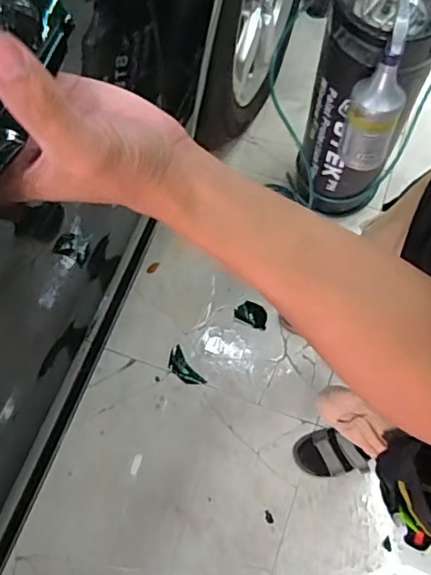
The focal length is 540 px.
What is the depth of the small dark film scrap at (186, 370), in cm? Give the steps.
Edges: (175, 345), (204, 384)
Real span: about 12.2 cm
Span in the image = sqrt((204 - 175)^2 + (384 - 345)^2) = 49 px
Depth = focal length * real span / span in the image = 540 * 12.2 / 49 = 134.4 cm
